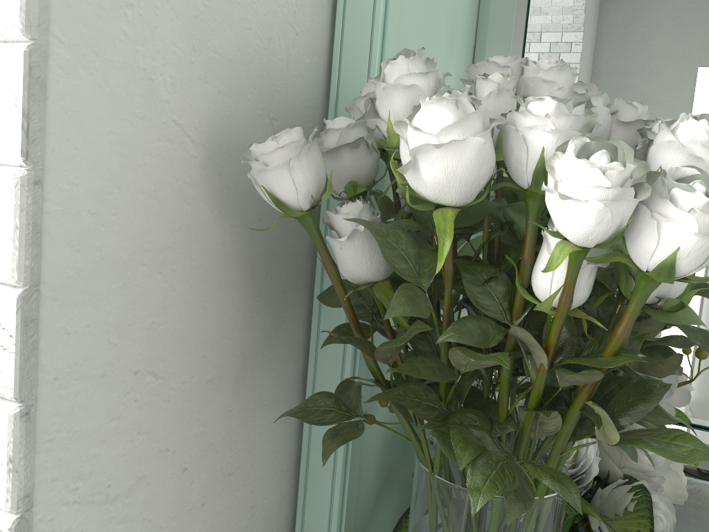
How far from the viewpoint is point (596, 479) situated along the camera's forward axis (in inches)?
29.0

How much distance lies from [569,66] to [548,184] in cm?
16

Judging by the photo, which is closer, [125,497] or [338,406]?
[125,497]

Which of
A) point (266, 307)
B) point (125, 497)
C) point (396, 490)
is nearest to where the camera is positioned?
point (125, 497)

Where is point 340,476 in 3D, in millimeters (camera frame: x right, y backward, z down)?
(-15, -673, 259)

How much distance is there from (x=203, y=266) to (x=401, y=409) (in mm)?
194

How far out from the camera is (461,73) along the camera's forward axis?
0.95 meters

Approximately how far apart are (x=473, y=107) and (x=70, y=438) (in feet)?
1.05

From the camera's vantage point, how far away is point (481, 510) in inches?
18.6

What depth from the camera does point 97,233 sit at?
0.39 meters

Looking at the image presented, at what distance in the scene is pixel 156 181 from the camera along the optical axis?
16.9 inches

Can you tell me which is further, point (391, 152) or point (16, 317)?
point (391, 152)

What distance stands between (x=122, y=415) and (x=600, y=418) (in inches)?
12.8

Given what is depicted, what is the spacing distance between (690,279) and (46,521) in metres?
0.41

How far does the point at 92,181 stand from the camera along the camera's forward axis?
0.38 metres

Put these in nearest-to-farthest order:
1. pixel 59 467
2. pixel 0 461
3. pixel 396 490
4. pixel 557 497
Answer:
1. pixel 0 461
2. pixel 59 467
3. pixel 557 497
4. pixel 396 490

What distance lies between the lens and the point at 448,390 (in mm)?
474

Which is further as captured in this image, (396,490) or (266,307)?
(396,490)

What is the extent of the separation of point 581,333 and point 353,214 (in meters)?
0.18

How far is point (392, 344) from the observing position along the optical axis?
420 mm

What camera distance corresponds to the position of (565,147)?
0.35 metres

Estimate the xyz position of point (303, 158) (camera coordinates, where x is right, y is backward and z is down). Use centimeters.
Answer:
(-3, -42, -6)

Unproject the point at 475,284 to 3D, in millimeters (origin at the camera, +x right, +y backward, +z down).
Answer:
(85, -431, 31)
